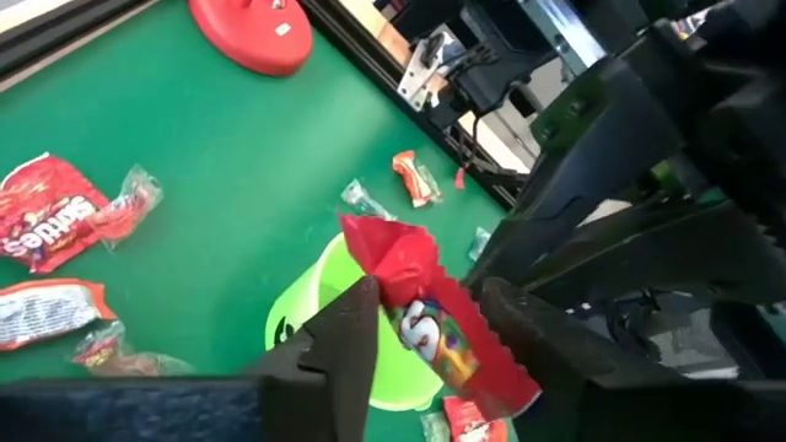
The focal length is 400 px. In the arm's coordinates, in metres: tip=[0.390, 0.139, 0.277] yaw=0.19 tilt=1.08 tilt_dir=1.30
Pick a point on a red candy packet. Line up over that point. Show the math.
Red candy packet: pixel (423, 312)
Going straight down, the gripper lands at: (174, 406)
Gap right in the image ~ -0.008 m (measured in the arm's xy plane; from this camera angle, the point appears right of the landing spot)
Gap up in the image ~ -0.009 m (measured in the arm's xy plane; from this camera angle, the point appears above the landing spot)
Image right, in the arm's axes = (cos(yaw), sin(yaw)) = (cos(0.19), sin(0.19)) = (0.982, 0.189)
Image up, in the arm's axes = (-sin(yaw), cos(yaw)) = (-0.189, 0.982)
Move = gap right * image right + gap up * image up = -0.008 * (0.982, 0.189) + (-0.009) * (-0.189, 0.982) = (-0.006, -0.010) m
Target = tip + move = (0.390, 0.139) + (-0.006, -0.010) = (0.384, 0.129) m
Distance to move = sqrt((-0.006)**2 + (-0.010)**2) = 0.012 m
Lined up before moving (within 0.02 m)? 0.012 < 0.02, so yes
